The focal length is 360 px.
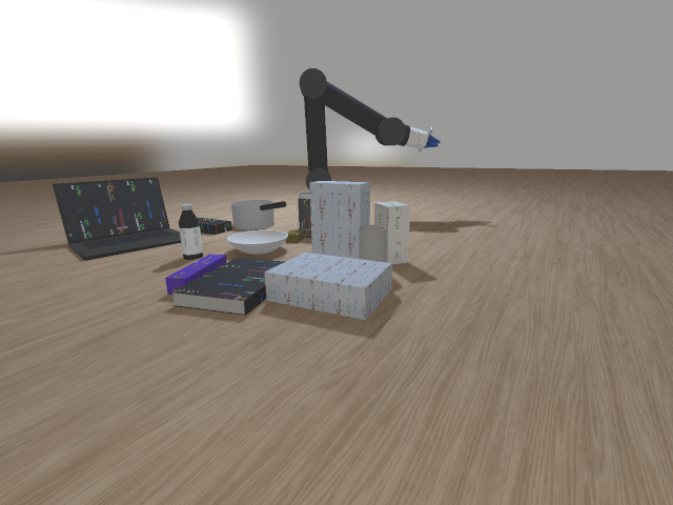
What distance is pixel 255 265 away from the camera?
0.89 meters

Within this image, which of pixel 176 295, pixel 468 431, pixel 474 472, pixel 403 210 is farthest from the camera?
pixel 403 210

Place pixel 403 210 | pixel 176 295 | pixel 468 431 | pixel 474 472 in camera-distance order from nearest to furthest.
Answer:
pixel 474 472
pixel 468 431
pixel 176 295
pixel 403 210

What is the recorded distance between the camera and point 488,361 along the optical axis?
0.54 m

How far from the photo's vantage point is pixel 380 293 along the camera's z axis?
0.73 m

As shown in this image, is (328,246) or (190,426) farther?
(328,246)

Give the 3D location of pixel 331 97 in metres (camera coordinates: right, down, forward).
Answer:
(-0.018, -0.597, 1.399)

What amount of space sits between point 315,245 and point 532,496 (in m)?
0.76

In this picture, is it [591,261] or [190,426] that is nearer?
[190,426]

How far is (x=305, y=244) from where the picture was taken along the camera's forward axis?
119.9 centimetres

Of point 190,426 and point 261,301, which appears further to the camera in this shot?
point 261,301

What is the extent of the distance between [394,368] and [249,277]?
0.42m

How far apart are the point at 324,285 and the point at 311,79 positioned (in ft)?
3.25

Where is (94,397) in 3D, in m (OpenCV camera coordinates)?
(-0.315, 0.188, 0.472)

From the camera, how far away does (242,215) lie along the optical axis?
1.42 m

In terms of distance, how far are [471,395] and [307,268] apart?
40.4cm

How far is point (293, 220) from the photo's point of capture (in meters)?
1.60

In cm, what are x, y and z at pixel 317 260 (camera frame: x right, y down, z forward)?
(-4.4, 1.8, 81.5)

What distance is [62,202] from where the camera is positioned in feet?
3.94

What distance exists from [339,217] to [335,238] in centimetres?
5.9

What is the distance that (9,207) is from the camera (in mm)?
2113

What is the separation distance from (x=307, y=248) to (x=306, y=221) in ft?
0.51

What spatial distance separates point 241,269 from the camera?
0.86 meters
